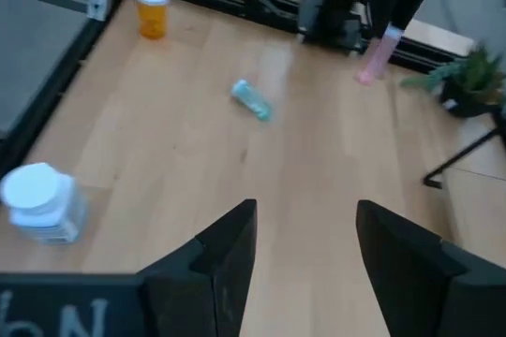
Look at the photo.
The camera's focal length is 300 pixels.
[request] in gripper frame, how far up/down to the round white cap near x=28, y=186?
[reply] Down: 4.3 cm.
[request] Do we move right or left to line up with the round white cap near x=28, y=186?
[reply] Left.
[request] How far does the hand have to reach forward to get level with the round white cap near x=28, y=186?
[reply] 12.1 cm.
